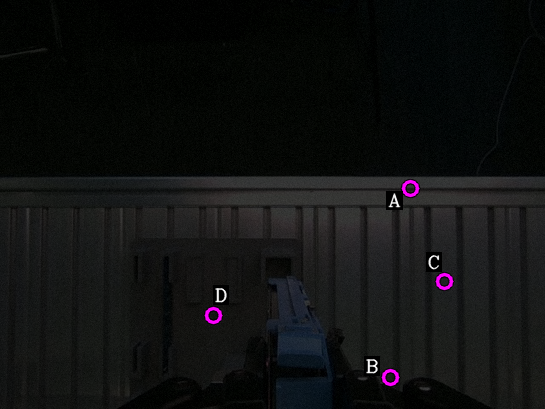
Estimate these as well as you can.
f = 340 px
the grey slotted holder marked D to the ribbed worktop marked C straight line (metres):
0.28
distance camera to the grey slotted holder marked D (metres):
0.40
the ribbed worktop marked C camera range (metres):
0.41
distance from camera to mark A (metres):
0.41
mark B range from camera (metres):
0.41
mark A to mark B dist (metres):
0.23
